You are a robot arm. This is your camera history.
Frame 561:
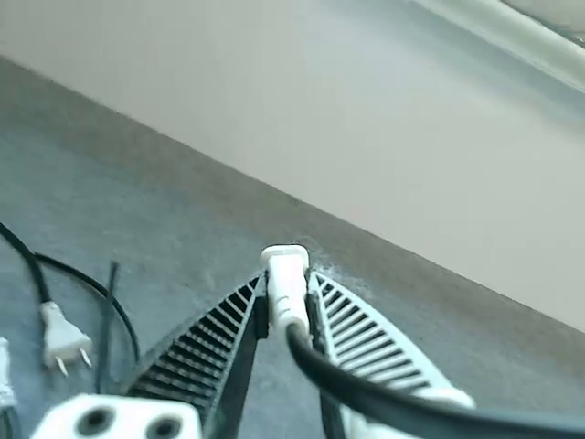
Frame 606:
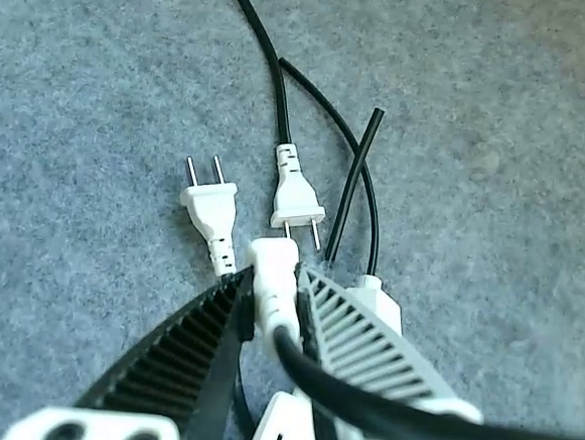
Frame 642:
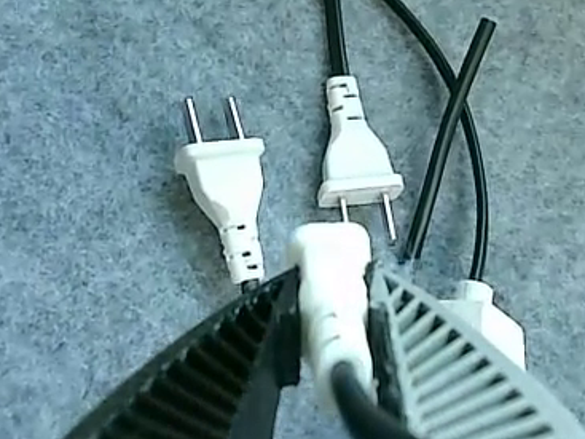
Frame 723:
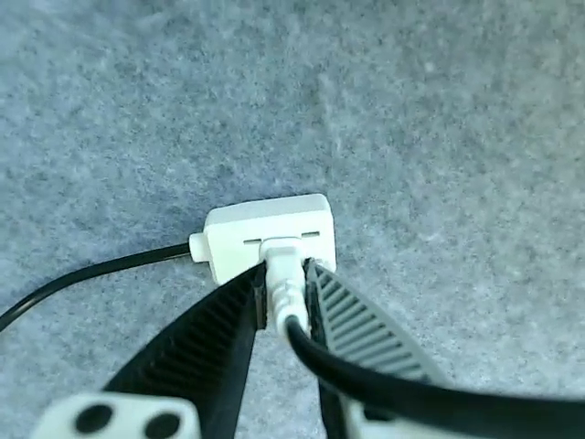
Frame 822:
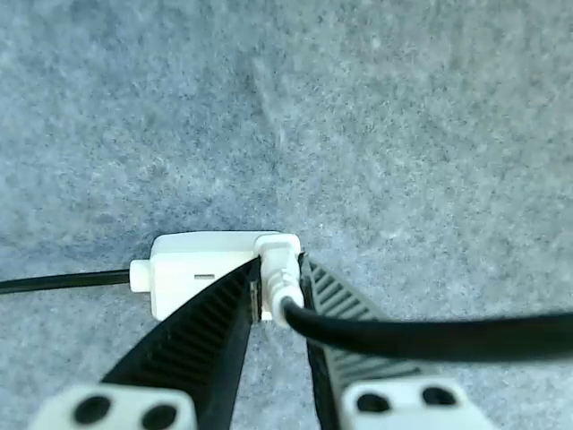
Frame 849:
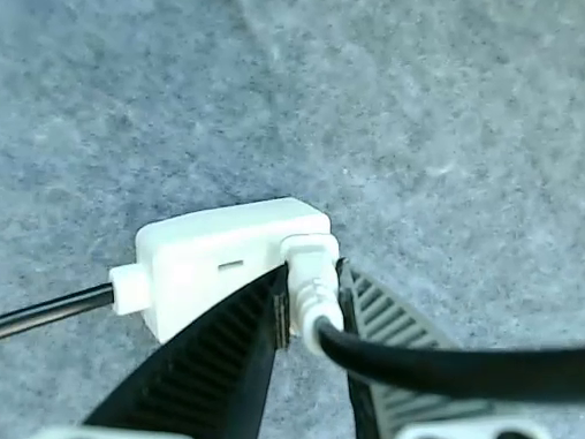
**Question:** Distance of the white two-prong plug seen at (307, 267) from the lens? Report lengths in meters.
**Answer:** 0.125 meters

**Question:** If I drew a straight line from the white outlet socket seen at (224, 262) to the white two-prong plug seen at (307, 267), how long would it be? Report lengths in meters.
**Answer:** 0.025 meters

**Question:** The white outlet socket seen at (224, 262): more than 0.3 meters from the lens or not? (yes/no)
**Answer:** No

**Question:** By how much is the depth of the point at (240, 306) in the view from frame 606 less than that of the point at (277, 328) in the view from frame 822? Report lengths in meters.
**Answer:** 0.059 meters

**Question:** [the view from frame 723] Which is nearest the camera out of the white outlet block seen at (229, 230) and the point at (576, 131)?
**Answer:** The white outlet block seen at (229, 230)

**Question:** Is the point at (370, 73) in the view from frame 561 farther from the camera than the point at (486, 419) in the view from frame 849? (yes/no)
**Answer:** Yes

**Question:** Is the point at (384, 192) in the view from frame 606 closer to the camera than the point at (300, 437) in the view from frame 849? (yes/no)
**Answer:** No

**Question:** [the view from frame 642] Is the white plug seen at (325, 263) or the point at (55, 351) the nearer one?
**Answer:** The white plug seen at (325, 263)

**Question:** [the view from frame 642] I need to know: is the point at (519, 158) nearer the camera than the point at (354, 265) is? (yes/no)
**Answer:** No

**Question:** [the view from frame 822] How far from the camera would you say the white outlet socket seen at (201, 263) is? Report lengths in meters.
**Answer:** 0.136 meters

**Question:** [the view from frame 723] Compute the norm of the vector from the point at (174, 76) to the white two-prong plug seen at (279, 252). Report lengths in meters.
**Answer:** 0.074 meters

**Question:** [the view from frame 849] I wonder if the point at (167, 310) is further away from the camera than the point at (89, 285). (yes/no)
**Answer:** No

